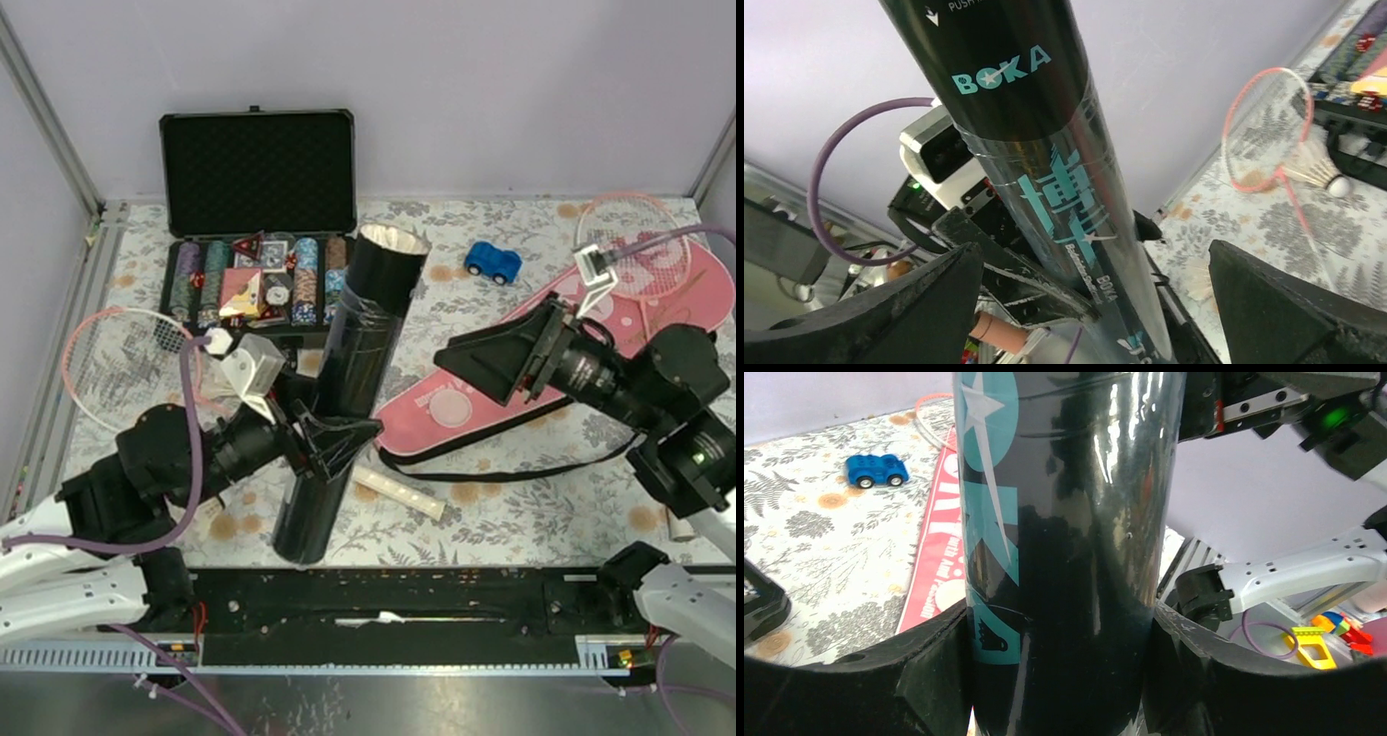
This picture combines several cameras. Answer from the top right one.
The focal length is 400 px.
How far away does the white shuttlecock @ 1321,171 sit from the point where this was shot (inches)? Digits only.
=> 19.9
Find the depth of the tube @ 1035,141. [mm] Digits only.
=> 168
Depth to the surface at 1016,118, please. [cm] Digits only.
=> 16.0
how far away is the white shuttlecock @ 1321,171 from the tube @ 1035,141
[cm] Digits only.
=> 49.0
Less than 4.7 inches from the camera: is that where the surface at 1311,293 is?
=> Yes.
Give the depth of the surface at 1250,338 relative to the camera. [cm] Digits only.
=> 10.4
